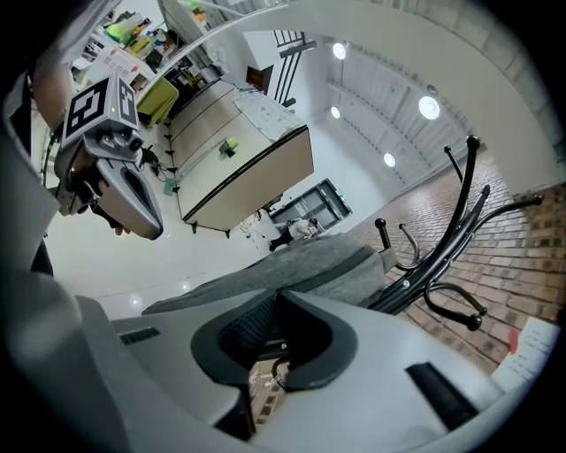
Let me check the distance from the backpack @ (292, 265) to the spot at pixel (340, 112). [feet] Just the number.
17.8
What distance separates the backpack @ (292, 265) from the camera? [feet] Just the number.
0.4
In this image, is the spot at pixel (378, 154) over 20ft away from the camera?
No
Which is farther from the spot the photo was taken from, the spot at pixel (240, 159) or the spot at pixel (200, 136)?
spot at pixel (200, 136)
